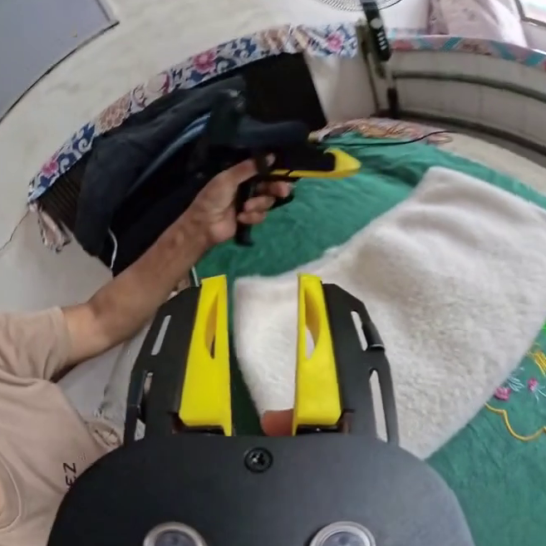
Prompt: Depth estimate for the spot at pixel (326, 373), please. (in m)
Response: 0.071

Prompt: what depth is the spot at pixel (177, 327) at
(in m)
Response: 0.086

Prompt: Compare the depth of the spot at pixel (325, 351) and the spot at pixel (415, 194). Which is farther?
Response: spot at pixel (415, 194)

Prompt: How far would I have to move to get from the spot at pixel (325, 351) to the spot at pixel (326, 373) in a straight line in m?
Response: 0.009

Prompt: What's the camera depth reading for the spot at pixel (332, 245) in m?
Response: 0.462

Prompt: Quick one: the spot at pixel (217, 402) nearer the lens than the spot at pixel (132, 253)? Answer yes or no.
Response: Yes.

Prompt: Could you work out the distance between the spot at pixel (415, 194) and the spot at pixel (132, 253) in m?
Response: 0.765

